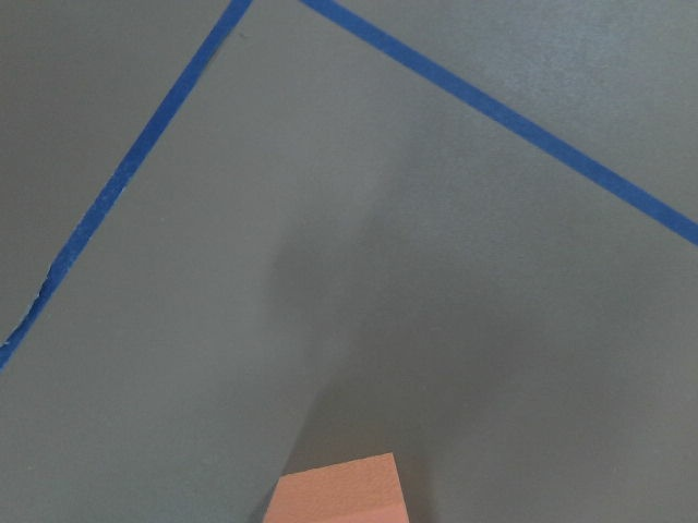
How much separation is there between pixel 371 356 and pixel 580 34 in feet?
0.68

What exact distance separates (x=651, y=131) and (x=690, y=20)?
0.215ft

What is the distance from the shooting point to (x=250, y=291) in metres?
0.27

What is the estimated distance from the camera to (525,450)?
0.856 ft

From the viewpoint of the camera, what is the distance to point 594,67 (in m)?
0.27

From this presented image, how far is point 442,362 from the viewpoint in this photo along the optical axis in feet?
0.86

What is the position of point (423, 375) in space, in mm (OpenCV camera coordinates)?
(39, 61, 263)

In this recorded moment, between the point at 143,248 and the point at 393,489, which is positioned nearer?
the point at 393,489

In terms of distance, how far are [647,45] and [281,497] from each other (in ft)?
0.98

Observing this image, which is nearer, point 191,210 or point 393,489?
point 393,489

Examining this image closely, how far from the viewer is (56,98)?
0.896 feet

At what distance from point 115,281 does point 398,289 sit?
0.15 meters

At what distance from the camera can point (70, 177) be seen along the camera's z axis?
0.27 metres

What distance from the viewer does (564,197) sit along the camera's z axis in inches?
10.50

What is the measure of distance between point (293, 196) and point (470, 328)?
117 millimetres

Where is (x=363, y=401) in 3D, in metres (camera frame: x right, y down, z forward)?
(0.008, 0.074, 0.263)

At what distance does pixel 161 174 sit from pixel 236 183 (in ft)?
0.13

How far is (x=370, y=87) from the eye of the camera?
0.27m

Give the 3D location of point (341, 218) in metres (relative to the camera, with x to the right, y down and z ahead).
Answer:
(-0.004, -0.022, 0.268)

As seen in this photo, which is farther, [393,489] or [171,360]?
[171,360]

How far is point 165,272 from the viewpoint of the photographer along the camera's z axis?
26.8 cm
